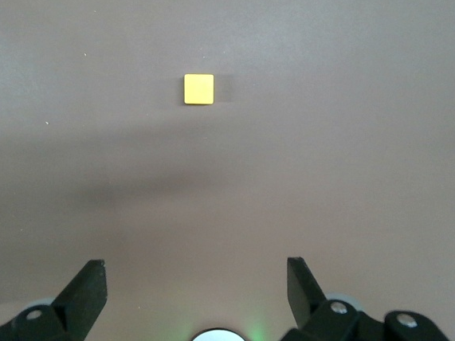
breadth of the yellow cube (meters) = 0.051
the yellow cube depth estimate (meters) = 0.545
